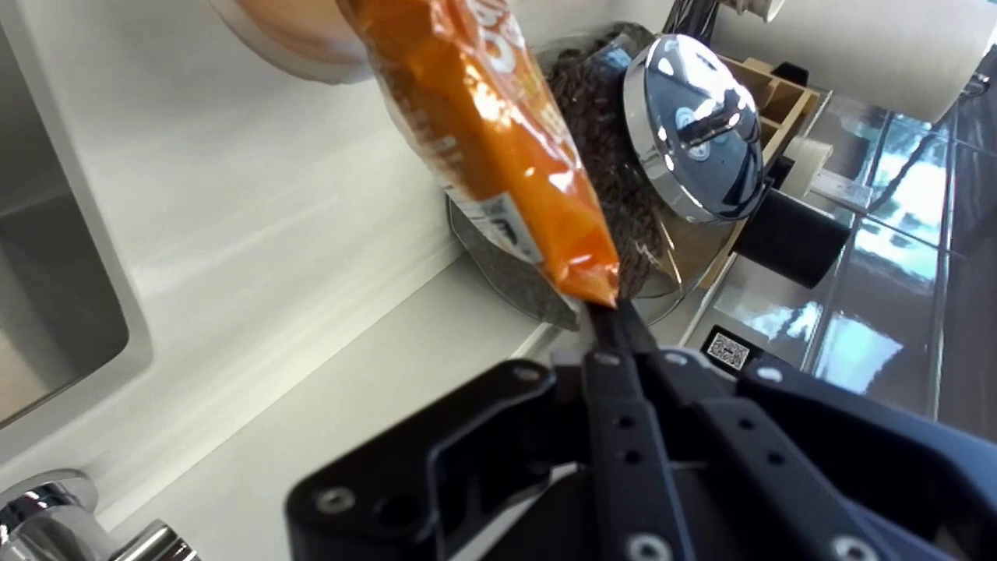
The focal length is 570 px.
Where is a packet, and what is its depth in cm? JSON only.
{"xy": [498, 148], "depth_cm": 13.2}
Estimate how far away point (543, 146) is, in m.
0.139
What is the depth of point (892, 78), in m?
0.680
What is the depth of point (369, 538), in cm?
8.5
